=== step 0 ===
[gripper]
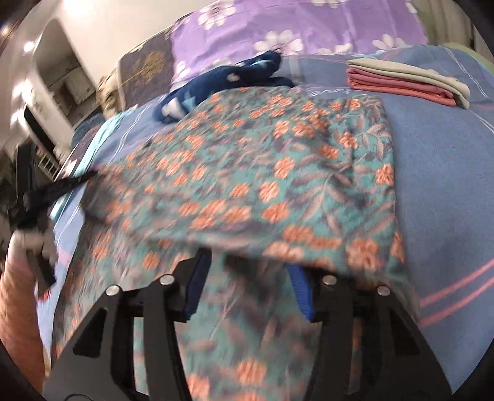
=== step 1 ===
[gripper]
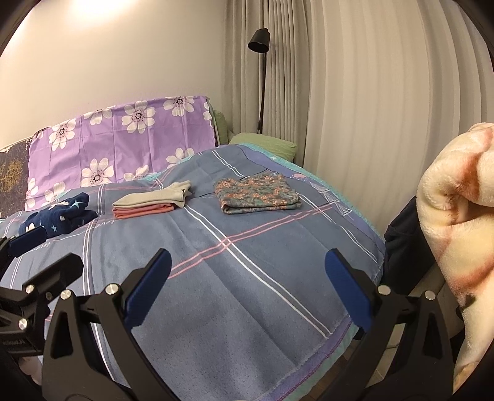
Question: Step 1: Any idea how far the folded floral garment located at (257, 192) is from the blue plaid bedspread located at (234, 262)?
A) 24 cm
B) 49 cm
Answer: A

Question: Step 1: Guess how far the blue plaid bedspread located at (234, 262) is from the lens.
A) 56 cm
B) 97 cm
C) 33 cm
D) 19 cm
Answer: C

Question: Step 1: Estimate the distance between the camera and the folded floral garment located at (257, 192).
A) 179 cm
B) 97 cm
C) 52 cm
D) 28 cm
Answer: C

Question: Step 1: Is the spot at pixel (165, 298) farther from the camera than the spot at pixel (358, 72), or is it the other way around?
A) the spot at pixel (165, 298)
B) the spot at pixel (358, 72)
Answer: B

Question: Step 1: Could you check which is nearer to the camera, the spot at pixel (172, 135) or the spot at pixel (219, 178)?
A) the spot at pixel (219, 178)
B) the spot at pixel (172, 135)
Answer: A

